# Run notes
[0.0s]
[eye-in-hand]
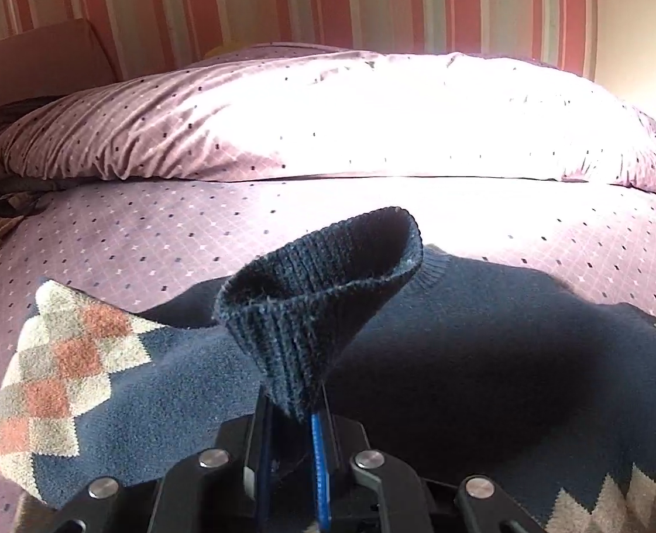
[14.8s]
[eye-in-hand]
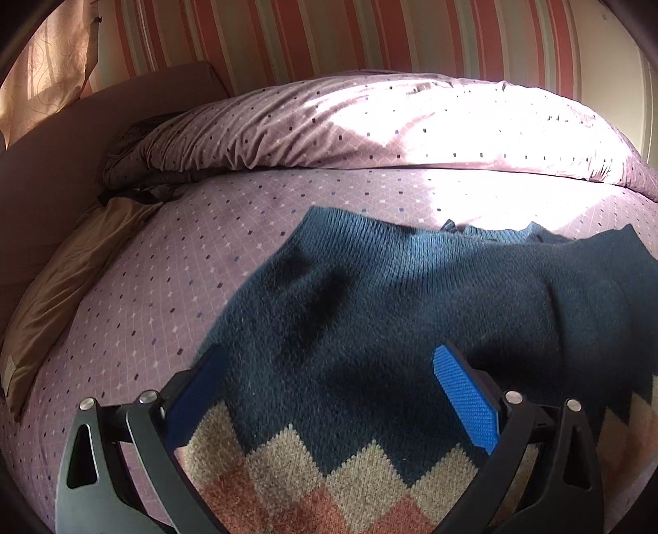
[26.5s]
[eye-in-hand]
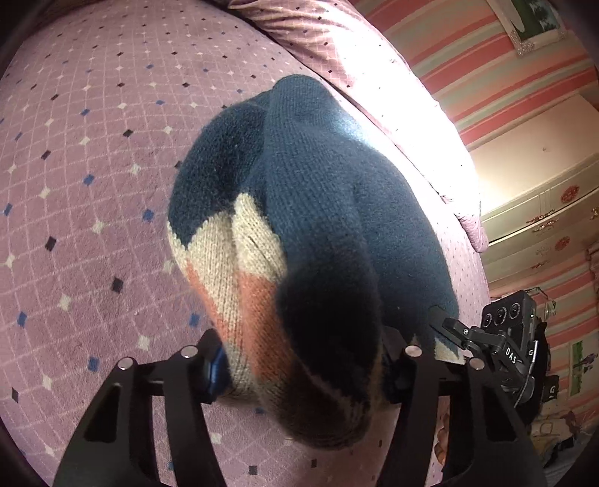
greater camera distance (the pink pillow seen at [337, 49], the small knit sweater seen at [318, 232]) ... The pink pillow.
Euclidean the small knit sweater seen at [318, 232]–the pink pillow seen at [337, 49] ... 47.9 centimetres.
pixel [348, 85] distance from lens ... 40.8 centimetres.
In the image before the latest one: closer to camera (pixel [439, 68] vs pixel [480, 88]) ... Pixel [480, 88].
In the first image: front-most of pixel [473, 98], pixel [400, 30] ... Pixel [473, 98].
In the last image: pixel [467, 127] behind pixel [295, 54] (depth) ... 82.6 centimetres.
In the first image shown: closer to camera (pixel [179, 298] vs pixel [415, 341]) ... Pixel [415, 341].
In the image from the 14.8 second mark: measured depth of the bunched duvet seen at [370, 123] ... 40.7 centimetres.
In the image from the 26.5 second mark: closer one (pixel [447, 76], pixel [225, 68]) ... Pixel [225, 68].
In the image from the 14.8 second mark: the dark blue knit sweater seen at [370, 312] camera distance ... 17.0 centimetres.
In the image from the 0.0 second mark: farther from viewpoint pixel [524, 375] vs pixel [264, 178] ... Pixel [264, 178].
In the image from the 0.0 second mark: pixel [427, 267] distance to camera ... 36.4 centimetres.
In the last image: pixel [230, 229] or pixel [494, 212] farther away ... Pixel [494, 212].
